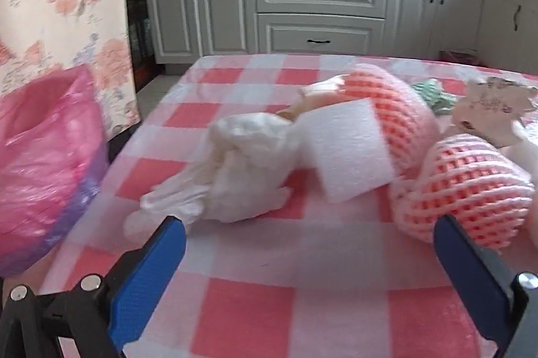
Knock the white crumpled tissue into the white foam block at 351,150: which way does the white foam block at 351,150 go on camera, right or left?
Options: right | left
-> right
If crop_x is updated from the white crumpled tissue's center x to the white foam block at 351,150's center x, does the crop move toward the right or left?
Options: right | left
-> right
